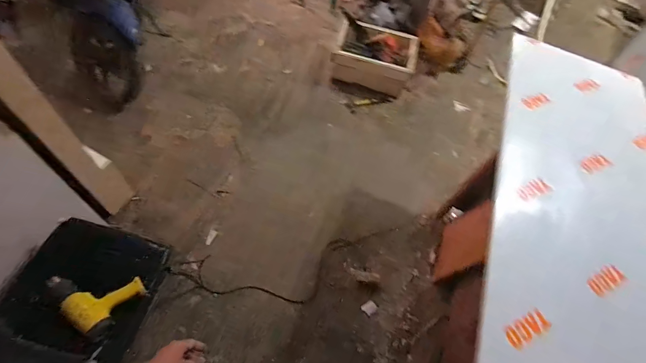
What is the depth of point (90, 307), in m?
0.953
